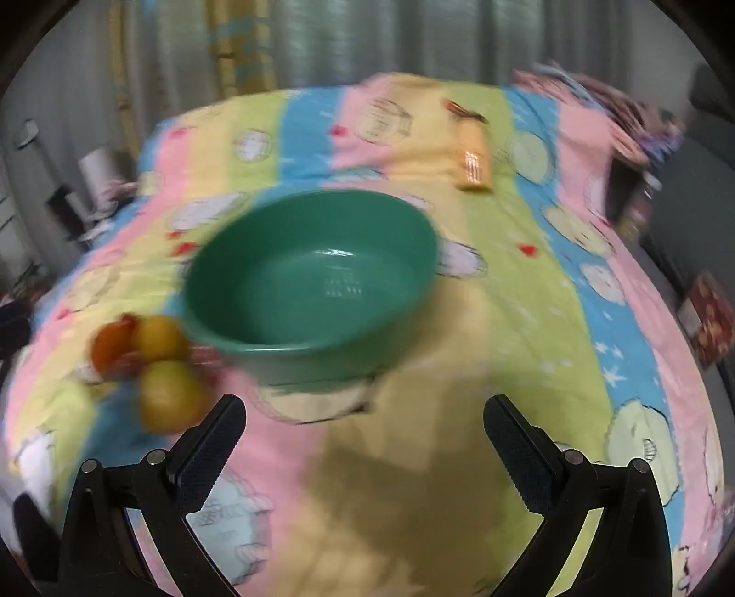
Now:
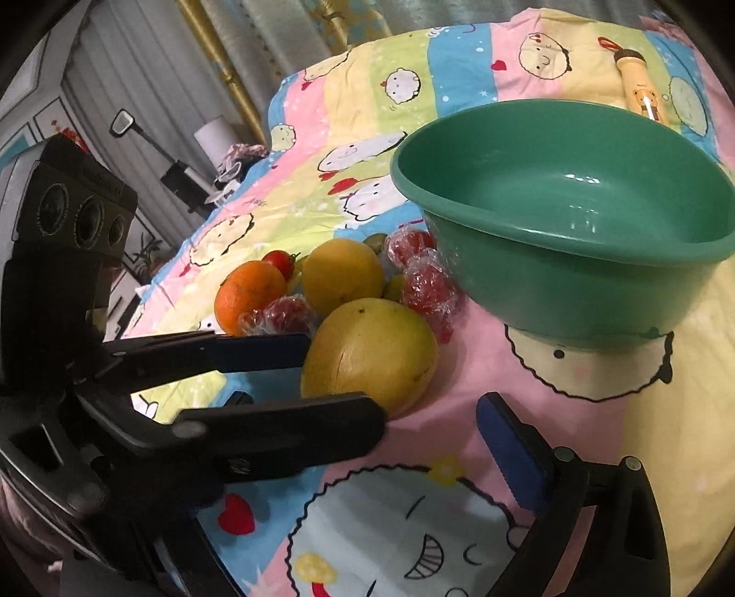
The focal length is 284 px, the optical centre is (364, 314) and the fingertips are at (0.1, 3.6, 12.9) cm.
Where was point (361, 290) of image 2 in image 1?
[169, 352]
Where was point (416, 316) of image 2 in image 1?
[187, 372]
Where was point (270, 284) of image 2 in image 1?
[120, 342]
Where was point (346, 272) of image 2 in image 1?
[161, 339]
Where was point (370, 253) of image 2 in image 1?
[178, 328]
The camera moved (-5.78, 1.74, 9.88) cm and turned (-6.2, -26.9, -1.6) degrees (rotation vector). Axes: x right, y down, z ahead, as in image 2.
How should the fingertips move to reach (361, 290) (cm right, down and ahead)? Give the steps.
In image 1: (169, 352)
Lens distortion: too large to triangulate
Estimated depth ≈ 15.9 cm
Right of the camera = (x − centre x) × depth / focal length = (361 − 364) × 15.9 / 284 = -0.2 cm
Down from the camera = (y − centre y) × depth / focal length = (290 − 314) × 15.9 / 284 = -1.3 cm
From the fingertips = (right, down, depth) − fingertips = (-0.2, -1.3, 15.9) − (0.1, 3.6, 12.9) = (-0.3, -4.9, 3.0) cm
Between the fingers? no
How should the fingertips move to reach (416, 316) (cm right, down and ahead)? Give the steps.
In image 1: (187, 372)
Lens distortion: too large to triangulate
Estimated depth ≈ 11.9 cm
Right of the camera = (x − centre x) × depth / focal length = (416 − 364) × 11.9 / 284 = 2.2 cm
Down from the camera = (y − centre y) × depth / focal length = (316 − 314) × 11.9 / 284 = 0.1 cm
From the fingertips = (right, down, depth) − fingertips = (2.2, 0.1, 11.9) − (0.1, 3.6, 12.9) = (2.1, -3.5, -1.0) cm
Between the fingers? no
